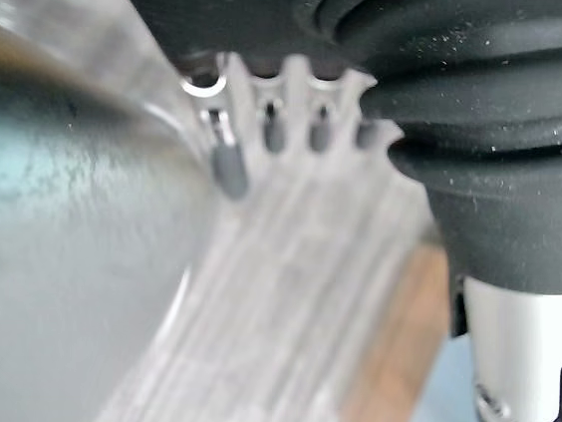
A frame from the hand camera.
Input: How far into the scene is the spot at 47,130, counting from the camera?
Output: 12.1 centimeters.
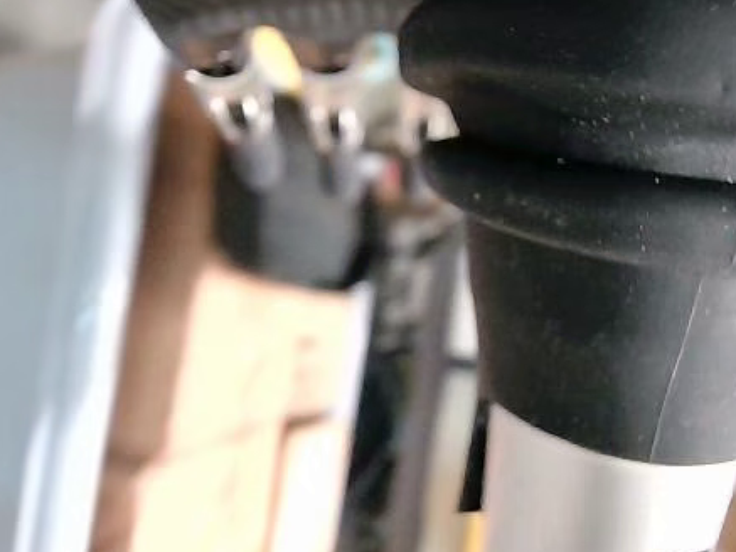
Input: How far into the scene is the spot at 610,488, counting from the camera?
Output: 8.7 centimeters.
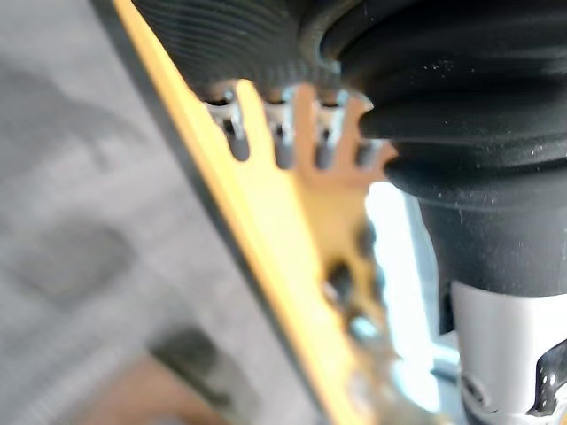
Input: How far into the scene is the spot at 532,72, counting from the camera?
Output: 5.0 centimeters.
